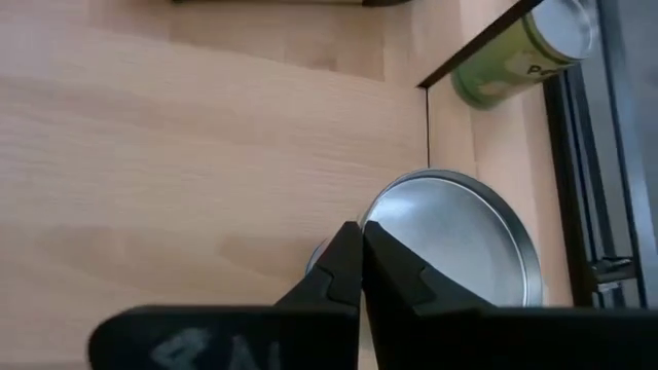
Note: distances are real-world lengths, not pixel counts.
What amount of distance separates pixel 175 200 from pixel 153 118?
5.5 cm

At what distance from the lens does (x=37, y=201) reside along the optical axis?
0.603ft

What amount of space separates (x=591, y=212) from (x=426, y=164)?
0.210 m

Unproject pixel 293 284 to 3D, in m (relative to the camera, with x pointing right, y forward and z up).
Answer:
(-0.022, 0.213, -0.064)

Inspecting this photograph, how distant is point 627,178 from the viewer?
355 mm

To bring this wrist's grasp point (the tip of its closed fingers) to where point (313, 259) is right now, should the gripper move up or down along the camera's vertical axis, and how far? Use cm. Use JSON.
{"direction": "down", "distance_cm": 3.1}

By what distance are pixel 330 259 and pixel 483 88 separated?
0.984 ft

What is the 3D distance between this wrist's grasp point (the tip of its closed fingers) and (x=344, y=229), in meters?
0.015

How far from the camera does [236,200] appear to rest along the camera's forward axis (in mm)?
214

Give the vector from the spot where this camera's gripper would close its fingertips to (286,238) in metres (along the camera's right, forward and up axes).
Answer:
(-0.038, 0.108, -0.018)

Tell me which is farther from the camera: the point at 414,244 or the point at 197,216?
the point at 197,216

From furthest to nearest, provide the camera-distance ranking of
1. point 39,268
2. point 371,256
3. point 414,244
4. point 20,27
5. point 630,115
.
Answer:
point 630,115, point 20,27, point 39,268, point 414,244, point 371,256

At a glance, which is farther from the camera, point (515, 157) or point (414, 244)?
point (515, 157)

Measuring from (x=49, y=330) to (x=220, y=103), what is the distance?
0.158 m

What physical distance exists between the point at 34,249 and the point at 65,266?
18mm

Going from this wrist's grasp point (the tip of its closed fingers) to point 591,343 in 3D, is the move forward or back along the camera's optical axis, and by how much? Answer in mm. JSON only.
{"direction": "back", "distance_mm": 75}

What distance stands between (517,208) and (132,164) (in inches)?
13.22

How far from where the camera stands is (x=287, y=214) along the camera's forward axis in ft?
0.724

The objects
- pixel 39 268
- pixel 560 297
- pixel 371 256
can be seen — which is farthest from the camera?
pixel 560 297

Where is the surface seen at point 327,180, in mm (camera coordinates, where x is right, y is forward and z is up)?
(-1, 233, 2)

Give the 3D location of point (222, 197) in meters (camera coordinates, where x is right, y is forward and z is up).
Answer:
(-0.067, 0.211, -0.009)

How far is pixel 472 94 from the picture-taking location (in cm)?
32.7

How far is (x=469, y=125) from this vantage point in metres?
0.335

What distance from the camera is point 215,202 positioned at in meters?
0.210

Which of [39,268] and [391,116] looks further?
[391,116]

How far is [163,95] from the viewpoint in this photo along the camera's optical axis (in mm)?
214

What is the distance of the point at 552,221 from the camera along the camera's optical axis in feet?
1.114
